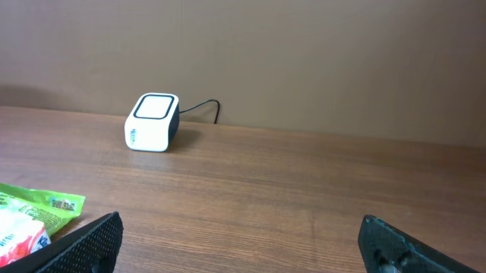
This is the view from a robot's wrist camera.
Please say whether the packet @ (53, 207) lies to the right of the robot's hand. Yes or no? No.
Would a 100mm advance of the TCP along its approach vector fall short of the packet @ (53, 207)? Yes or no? Yes.
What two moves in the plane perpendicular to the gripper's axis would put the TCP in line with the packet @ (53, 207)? 249mm left, 149mm down.
